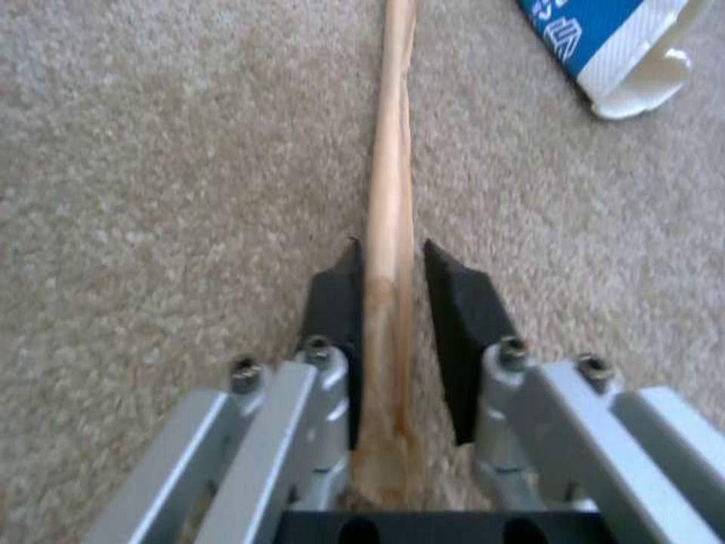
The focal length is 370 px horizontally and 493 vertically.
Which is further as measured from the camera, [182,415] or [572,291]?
[572,291]

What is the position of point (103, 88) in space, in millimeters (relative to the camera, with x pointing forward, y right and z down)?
(167, -118, -61)

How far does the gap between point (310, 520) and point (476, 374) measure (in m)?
0.050

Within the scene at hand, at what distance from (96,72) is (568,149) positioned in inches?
10.35

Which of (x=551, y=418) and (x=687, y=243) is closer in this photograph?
(x=551, y=418)

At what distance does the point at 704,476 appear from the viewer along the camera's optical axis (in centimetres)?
5.9

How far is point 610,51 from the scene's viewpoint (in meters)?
0.242

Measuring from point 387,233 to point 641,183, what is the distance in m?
0.197

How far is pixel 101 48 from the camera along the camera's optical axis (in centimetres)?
17.7

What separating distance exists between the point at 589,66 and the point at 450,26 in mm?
96

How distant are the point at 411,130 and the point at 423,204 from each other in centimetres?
4.0

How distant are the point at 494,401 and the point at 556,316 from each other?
110mm

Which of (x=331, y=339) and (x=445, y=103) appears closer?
(x=331, y=339)

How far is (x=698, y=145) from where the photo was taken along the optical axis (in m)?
0.275

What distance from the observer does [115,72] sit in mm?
174

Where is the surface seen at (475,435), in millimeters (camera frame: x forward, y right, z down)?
(92, 28, 31)

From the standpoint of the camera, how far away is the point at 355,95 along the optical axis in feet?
0.700

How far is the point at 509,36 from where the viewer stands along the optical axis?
28.2 cm

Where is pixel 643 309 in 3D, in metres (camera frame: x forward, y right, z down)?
(0.189, 0.144, 0.016)

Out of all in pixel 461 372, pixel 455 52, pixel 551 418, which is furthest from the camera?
pixel 455 52

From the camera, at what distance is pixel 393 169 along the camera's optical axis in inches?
6.50

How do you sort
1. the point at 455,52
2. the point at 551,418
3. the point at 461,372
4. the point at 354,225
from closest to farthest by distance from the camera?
the point at 551,418, the point at 461,372, the point at 354,225, the point at 455,52

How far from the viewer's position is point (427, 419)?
0.137 m
